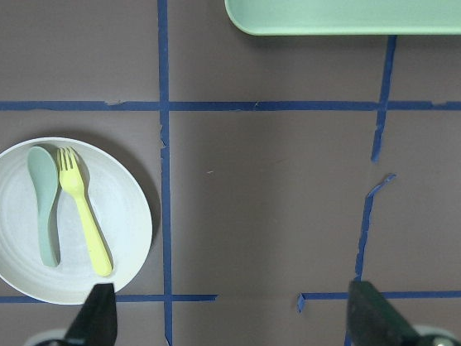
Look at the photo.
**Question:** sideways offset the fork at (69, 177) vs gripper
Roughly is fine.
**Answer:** For the fork at (69, 177): 6 inches to the left.

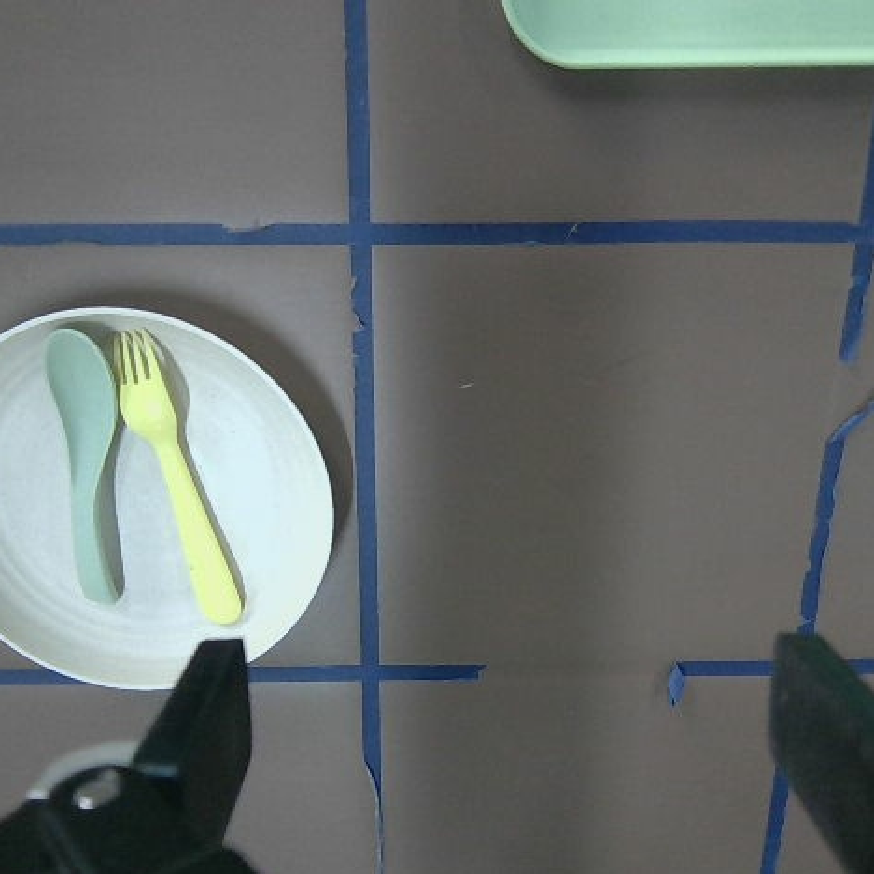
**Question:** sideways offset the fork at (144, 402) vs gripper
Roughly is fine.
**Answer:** For the fork at (144, 402): 6 inches to the left.

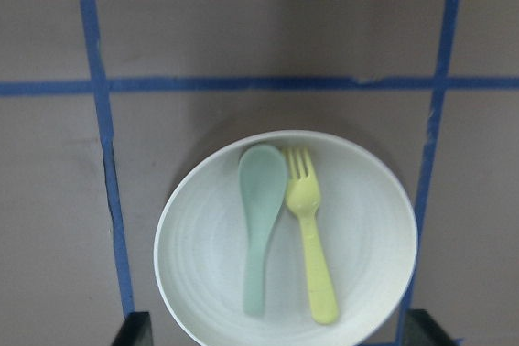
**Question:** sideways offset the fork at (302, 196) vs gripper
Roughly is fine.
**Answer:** For the fork at (302, 196): 1 inch to the right.

